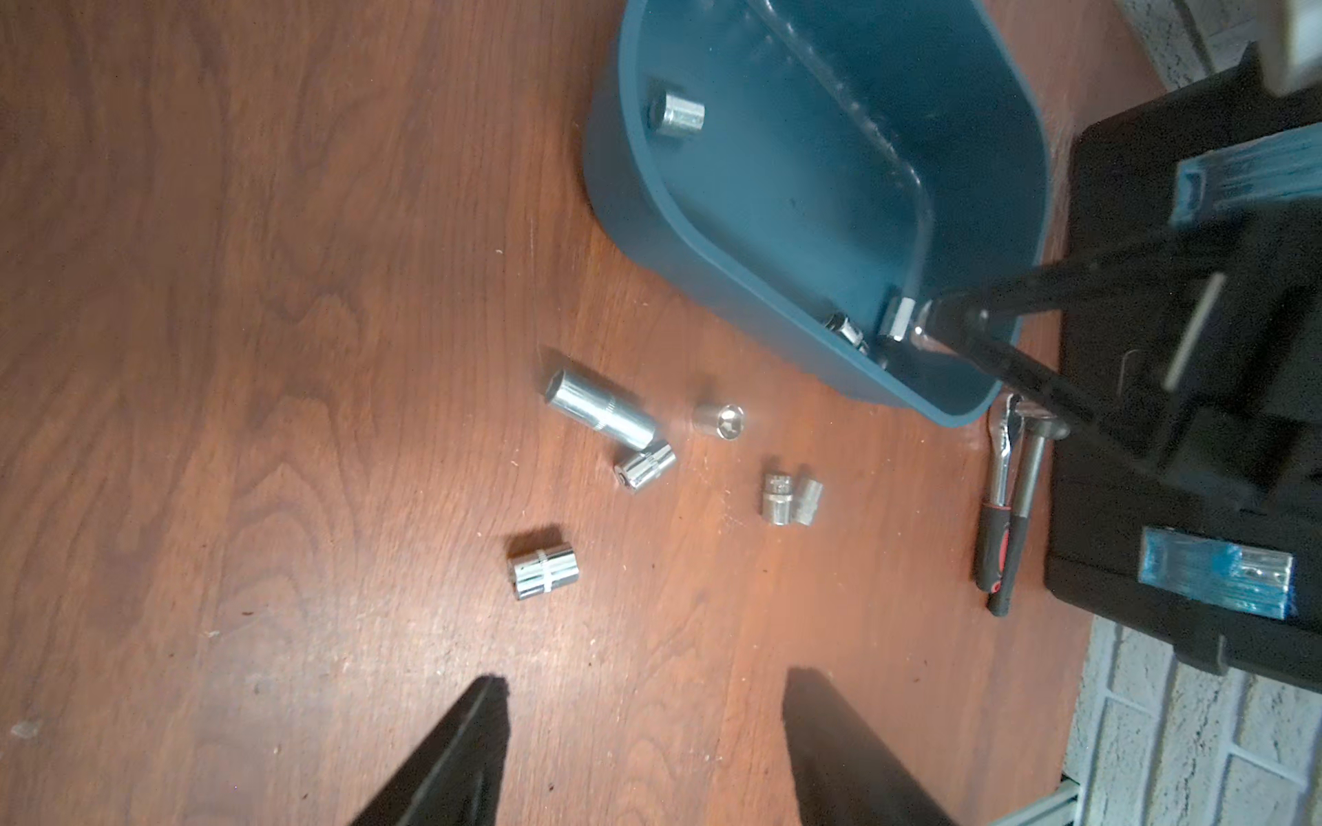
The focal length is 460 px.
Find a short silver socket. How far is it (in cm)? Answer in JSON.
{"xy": [718, 420], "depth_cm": 22.5}
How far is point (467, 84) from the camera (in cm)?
17.4
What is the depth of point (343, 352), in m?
0.164
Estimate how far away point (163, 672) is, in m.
0.149
